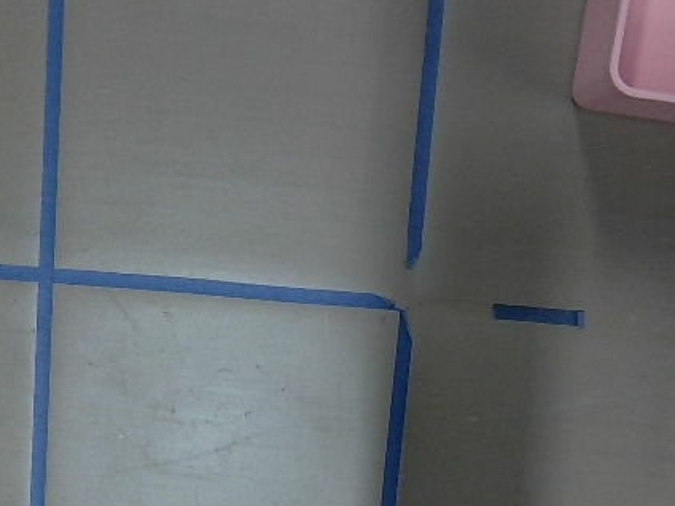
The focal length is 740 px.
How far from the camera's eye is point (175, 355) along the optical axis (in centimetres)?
49.1

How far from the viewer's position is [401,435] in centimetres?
48.8

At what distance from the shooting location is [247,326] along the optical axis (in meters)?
0.49

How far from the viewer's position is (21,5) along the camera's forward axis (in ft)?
1.58

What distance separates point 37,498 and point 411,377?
0.27m

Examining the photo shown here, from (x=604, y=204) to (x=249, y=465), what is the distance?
29.1 cm

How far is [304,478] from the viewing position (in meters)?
0.49

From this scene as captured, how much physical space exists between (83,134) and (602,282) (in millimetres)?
350

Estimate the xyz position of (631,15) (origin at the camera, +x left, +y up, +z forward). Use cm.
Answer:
(-18.4, 14.9, 46.9)

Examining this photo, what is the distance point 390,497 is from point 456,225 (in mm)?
188

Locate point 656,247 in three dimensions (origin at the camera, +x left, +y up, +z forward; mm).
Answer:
(-207, 4, 477)

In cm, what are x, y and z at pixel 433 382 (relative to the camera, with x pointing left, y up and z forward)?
(-6.4, -8.6, 48.6)

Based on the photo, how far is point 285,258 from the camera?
1.591 feet

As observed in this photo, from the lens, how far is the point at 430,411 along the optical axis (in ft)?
1.60

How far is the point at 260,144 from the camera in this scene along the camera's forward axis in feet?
1.58

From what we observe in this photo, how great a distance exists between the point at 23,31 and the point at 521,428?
1.355 ft

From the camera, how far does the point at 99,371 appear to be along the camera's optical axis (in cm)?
49.3

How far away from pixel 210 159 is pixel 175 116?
3.5cm
